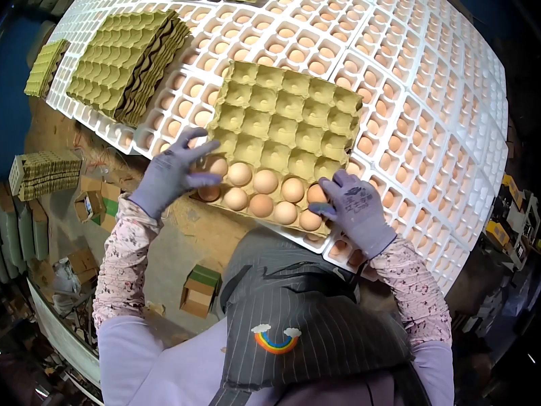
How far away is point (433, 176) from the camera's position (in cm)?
43.0

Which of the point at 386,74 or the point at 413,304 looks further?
the point at 386,74

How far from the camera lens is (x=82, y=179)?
3.144 ft

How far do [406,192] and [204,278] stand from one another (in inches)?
52.77

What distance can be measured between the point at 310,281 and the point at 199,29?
0.665 metres

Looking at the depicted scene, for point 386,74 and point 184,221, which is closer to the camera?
point 386,74

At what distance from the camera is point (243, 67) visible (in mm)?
351

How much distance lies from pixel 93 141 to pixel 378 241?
7.186 ft

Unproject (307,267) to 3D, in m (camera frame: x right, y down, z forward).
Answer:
(0.075, 0.130, 0.398)

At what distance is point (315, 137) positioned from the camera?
0.374m

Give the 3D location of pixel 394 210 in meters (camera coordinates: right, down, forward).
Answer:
(0.308, 0.021, 0.452)

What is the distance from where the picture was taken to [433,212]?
1.499 ft

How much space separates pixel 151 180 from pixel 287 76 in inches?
12.21

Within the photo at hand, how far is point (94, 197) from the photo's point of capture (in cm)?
89.6

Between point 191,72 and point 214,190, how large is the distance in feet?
1.030

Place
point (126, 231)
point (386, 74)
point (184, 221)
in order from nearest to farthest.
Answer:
point (126, 231) → point (386, 74) → point (184, 221)

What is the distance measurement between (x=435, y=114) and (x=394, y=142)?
168 millimetres

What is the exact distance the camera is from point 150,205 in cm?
26.4

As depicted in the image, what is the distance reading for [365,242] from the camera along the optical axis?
28.3cm

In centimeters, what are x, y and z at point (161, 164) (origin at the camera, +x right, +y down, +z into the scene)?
(-16.2, -5.7, 27.6)

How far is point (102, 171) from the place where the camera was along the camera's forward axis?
4.450 ft

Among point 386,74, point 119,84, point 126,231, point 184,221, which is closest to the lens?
point 126,231

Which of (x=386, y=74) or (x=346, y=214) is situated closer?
(x=346, y=214)
